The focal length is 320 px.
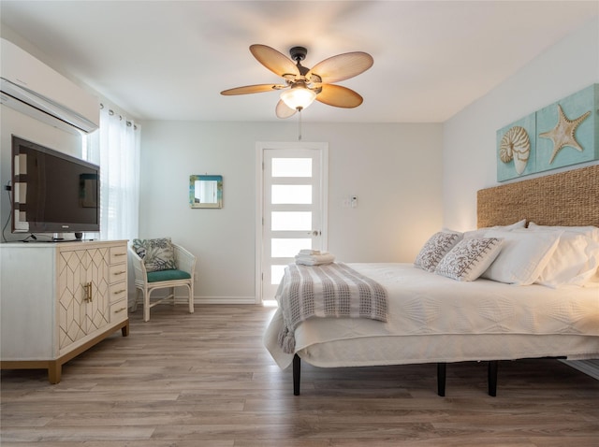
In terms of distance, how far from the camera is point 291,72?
2.21 m

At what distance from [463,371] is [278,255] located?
2622 mm

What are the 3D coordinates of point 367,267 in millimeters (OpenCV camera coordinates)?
(640, 419, 2996)

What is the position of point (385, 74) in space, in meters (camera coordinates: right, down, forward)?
(0.80, -1.39, 2.95)

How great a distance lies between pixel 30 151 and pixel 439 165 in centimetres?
439

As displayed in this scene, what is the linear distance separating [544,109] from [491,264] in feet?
4.39

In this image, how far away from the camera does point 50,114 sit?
99.3 inches

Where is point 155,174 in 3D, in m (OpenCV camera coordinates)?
(-1.92, -0.66, 4.25)

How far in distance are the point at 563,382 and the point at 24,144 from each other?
3909mm

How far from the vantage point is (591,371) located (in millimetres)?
2205

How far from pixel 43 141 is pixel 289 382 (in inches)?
106

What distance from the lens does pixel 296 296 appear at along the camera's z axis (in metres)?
1.87

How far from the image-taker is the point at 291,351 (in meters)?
1.85

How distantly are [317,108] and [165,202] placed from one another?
2.34 metres

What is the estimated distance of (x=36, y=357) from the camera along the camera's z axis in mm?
2033

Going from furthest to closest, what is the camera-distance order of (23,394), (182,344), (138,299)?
(138,299), (182,344), (23,394)

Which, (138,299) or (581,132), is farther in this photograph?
(138,299)

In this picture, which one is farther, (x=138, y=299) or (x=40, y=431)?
(x=138, y=299)

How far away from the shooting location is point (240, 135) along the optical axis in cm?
430

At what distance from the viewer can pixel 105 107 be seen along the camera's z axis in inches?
134

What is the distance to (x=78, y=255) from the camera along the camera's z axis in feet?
7.45

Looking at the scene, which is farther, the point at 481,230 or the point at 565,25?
the point at 481,230

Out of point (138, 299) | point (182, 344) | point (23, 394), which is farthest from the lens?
point (138, 299)
